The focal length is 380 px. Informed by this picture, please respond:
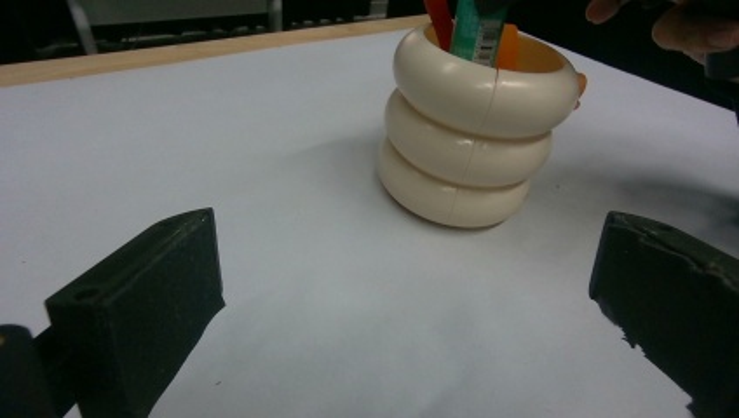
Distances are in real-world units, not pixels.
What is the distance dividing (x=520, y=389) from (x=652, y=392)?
0.213 ft

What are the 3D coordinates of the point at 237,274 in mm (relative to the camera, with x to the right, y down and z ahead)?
(-67, 33, 192)

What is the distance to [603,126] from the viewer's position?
386 millimetres

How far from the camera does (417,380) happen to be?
163mm

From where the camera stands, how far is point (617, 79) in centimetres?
50.6

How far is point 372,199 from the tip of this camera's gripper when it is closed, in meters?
0.14

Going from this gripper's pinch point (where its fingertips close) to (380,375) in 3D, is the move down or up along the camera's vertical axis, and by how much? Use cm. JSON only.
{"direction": "down", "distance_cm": 6.4}

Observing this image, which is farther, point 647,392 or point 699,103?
point 699,103

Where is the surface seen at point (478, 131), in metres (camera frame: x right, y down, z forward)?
(0.055, -0.039, 0.191)

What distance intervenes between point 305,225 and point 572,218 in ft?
0.60

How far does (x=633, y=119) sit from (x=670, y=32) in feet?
0.84

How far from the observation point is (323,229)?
224mm

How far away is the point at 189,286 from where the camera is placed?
72 millimetres

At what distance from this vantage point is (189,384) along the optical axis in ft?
0.49

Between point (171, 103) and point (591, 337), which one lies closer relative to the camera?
point (591, 337)

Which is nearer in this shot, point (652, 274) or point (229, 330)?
point (652, 274)

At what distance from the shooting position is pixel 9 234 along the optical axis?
0.19 meters

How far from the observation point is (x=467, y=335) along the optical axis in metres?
0.18

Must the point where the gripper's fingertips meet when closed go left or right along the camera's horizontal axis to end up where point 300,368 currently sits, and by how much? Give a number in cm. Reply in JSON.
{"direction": "left", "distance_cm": 3.9}

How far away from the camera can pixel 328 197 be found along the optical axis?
245 millimetres

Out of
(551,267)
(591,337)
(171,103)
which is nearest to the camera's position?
(591,337)

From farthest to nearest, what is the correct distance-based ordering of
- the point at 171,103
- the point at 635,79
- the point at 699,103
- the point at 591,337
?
1. the point at 635,79
2. the point at 699,103
3. the point at 171,103
4. the point at 591,337

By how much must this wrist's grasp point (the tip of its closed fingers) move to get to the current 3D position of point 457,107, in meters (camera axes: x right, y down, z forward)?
(0.033, -0.057, 0.071)

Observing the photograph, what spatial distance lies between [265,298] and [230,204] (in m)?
0.07

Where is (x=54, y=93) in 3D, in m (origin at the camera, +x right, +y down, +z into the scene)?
(-0.247, -0.091, 0.295)

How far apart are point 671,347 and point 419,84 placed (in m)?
0.15

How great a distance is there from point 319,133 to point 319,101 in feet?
0.18
